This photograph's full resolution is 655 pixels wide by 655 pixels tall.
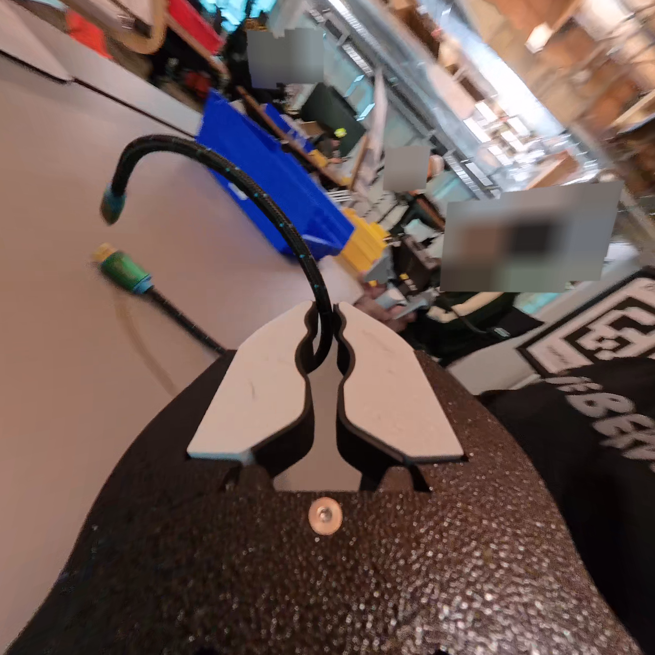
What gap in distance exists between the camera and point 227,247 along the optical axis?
36.0 cm

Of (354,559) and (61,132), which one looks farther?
(61,132)

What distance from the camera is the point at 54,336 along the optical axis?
0.501ft

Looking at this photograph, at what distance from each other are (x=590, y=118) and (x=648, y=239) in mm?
1351

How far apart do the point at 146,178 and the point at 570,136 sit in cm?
412.7

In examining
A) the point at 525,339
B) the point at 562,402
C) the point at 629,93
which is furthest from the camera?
the point at 629,93

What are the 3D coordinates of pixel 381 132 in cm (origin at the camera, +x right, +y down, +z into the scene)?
(25.7, -93.0, 131.4)

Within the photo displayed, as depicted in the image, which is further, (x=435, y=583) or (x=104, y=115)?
(x=104, y=115)

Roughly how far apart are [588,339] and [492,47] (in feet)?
12.242

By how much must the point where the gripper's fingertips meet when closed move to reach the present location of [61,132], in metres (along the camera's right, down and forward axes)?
(-0.265, -0.184, 0.131)

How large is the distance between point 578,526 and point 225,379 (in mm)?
329

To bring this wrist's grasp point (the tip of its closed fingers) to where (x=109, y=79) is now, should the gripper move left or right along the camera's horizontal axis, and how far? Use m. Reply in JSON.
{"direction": "left", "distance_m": 0.360}

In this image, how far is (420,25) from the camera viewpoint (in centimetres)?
449.9

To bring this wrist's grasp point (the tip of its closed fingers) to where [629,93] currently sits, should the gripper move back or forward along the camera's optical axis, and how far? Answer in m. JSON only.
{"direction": "forward", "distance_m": 2.741}

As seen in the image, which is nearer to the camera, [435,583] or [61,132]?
[435,583]

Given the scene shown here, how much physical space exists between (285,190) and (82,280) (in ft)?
1.075

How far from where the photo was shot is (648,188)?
2891 mm

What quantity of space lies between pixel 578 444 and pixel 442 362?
1104mm

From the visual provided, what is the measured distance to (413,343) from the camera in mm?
1266

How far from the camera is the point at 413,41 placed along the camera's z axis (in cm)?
450.6

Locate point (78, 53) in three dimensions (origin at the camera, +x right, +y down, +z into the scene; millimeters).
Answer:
(-393, -433, 434)

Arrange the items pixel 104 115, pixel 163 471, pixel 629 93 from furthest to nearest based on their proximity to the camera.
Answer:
pixel 629 93 → pixel 104 115 → pixel 163 471

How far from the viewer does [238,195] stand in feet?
1.579

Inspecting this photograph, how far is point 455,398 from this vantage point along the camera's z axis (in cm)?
7.6

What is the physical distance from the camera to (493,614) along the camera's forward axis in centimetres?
3.9

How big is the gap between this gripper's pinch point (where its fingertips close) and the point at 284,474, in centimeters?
13.3

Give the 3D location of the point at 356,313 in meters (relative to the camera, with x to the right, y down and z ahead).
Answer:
(0.012, -0.006, 0.115)
